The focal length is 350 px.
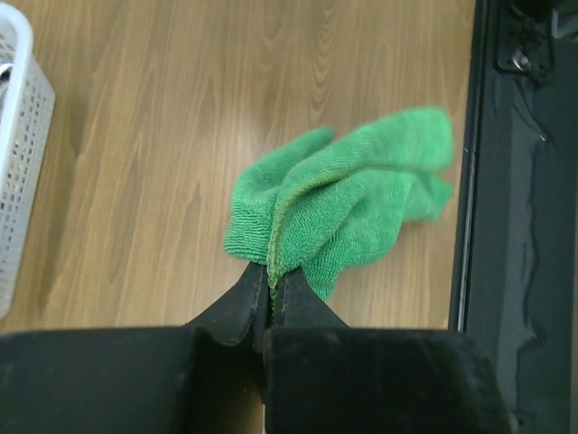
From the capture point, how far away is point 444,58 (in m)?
0.449

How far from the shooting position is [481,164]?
1.424ft

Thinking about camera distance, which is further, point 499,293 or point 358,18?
point 358,18

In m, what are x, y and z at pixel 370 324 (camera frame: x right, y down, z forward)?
(0.091, 0.118, 0.408)

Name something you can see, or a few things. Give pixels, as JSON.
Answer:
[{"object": "towel", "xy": [352, 194]}]

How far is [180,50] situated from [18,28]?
164 mm

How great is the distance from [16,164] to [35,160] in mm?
40

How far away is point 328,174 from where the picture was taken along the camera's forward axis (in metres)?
0.146

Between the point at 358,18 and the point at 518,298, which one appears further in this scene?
the point at 358,18

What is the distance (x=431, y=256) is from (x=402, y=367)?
41.9cm

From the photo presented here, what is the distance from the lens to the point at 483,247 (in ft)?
1.384

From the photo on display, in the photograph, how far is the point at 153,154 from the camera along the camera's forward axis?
0.423 m

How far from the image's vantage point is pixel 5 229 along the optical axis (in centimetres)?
35.6

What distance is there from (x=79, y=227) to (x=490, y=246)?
489 millimetres

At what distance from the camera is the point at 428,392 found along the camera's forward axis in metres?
0.029

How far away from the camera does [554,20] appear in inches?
17.58

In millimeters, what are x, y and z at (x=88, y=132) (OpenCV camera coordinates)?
(-247, -109, 425)
